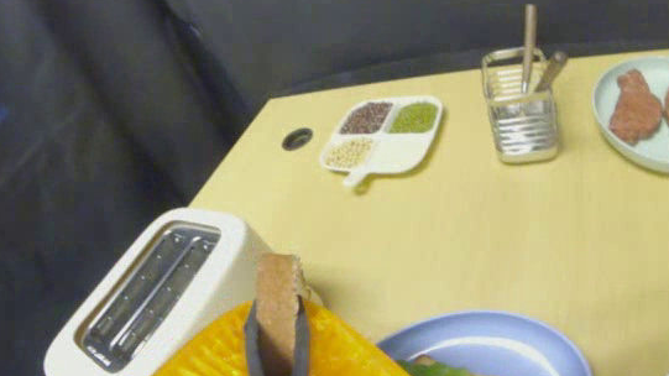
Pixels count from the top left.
<question>Is pixel 184,371 out past 4.9 cm from the camera? (yes/no)</question>
<answer>yes</answer>
<question>Is pixel 41,71 out past 31 cm from the camera? (yes/no)</question>
<answer>yes</answer>
<question>Is pixel 151,349 out past 40 cm from the camera? (yes/no)</question>
<answer>no</answer>
<question>Is pixel 548,285 out past 15 cm from the camera? (yes/no)</question>
<answer>yes</answer>
<question>Is pixel 161,346 out past 40 cm from the camera? (yes/no)</question>
<answer>no</answer>
<question>Is pixel 276,146 out past 80 cm from the camera? (yes/no)</question>
<answer>no</answer>
